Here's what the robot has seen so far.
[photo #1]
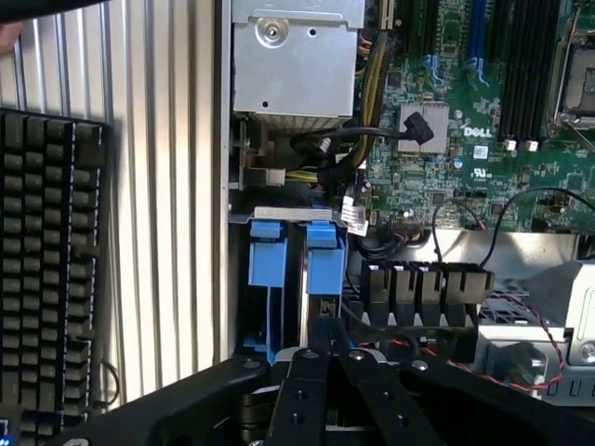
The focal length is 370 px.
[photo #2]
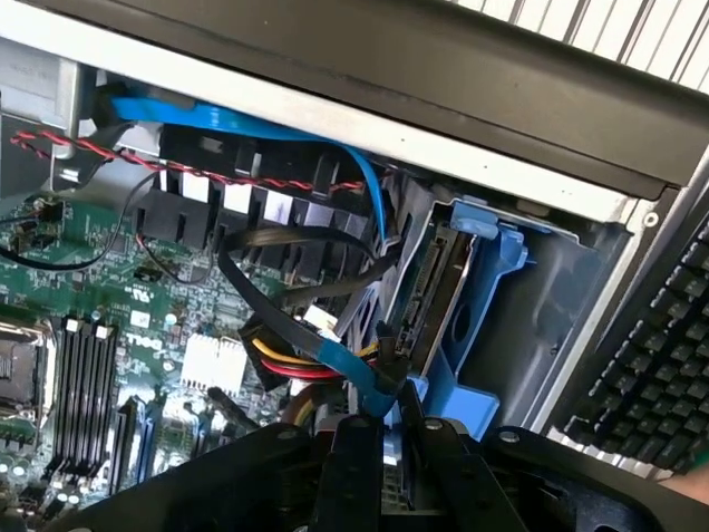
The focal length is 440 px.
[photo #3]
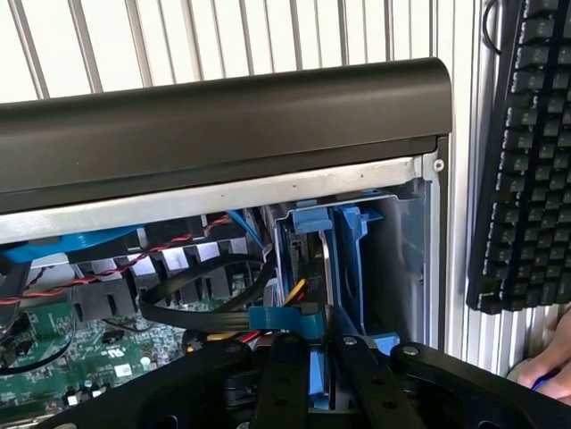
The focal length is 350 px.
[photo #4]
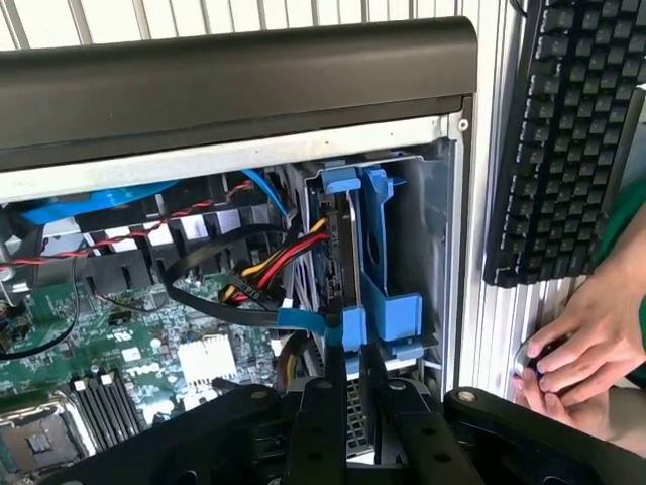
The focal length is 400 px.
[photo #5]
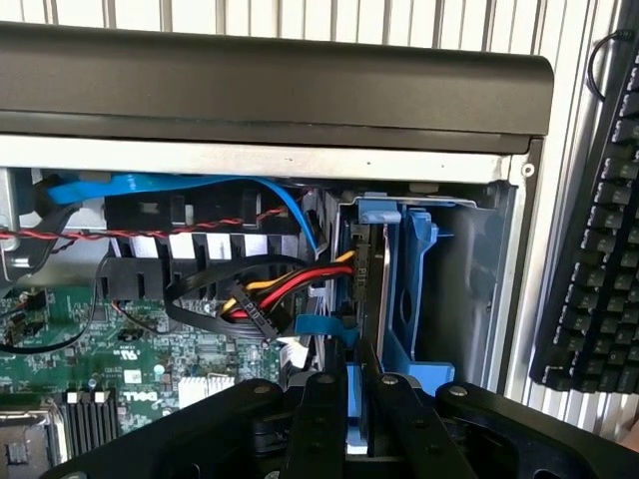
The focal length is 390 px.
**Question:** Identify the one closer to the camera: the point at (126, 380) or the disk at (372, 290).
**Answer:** The disk at (372, 290).

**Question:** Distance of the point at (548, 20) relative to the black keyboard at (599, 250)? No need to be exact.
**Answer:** 18 cm.

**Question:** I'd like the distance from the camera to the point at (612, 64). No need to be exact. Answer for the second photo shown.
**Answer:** 14 cm.

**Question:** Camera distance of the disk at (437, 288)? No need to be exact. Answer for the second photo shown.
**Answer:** 18 cm.

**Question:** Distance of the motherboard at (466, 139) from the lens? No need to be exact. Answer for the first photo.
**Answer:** 34 cm.

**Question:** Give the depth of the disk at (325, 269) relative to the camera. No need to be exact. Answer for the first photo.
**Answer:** 22 cm.

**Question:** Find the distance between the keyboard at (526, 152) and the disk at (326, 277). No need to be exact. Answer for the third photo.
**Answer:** 25 cm.

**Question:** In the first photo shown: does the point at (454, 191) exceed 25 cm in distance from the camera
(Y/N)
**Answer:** Y.

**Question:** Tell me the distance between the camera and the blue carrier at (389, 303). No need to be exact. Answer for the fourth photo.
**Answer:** 22 cm.

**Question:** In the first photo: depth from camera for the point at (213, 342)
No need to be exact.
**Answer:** 39 cm.

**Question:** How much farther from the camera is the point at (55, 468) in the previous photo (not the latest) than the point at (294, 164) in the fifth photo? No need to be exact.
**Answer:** 22 cm.

